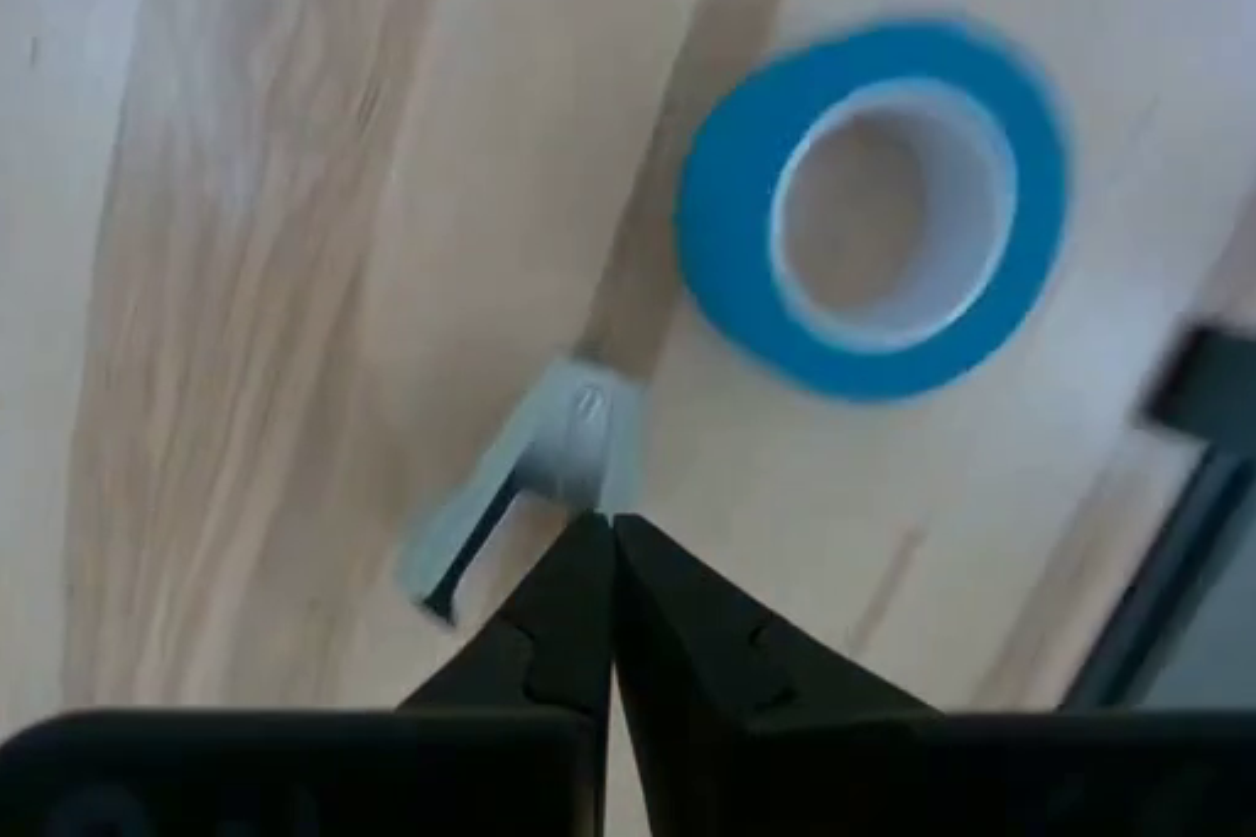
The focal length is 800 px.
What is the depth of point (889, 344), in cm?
13.5
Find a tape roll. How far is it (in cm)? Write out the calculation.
Pixel: (923, 77)
Endpoints: (822, 42), (928, 389)
Span in the image = sqrt((928 - 822)**2 + (389 - 42)**2) = 363 px
True span ~ 6.1 cm
Distance = focal length * true span / span in the image = 800 * 6.1 / 363 = 13.4 cm
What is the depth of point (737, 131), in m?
0.133
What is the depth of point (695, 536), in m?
0.171
